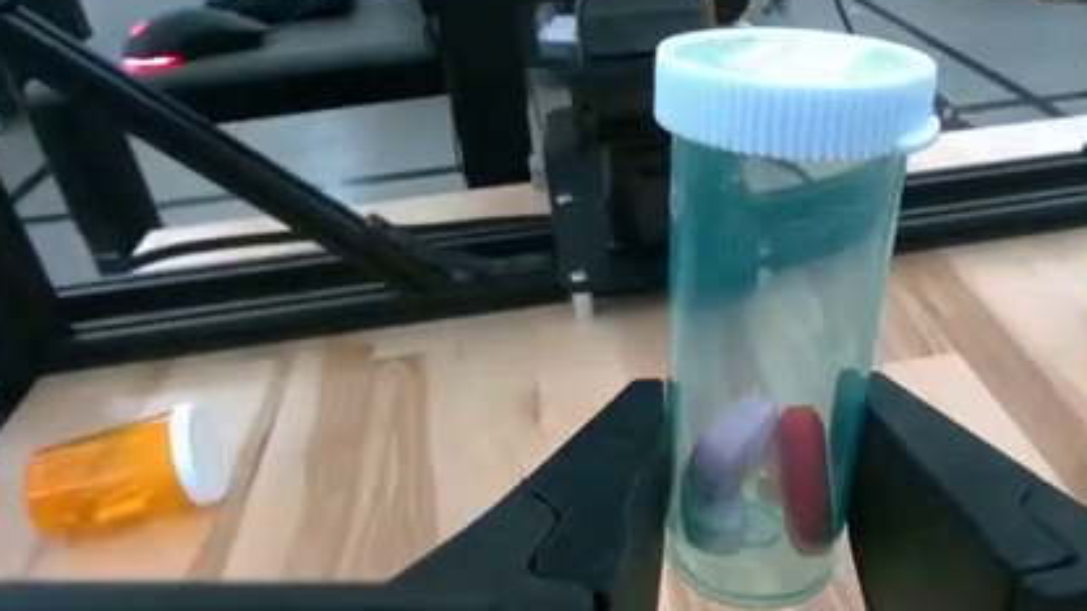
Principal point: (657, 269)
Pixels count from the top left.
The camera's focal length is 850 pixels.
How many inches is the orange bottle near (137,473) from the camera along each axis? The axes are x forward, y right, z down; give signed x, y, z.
(14.1, -8.9, 3.4)

